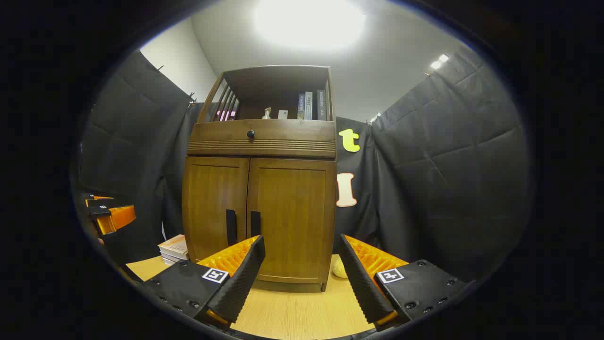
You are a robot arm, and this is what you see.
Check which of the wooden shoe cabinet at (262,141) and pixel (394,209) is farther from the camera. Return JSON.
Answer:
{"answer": "pixel (394,209)"}
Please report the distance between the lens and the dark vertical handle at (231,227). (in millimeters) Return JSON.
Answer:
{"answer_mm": 432}
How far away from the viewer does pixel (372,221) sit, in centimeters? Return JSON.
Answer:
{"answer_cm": 103.8}
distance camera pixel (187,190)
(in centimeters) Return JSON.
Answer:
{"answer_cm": 46.3}
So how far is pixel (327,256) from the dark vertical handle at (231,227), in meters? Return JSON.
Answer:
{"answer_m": 0.339}
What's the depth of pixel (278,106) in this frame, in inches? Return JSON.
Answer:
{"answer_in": 35.9}
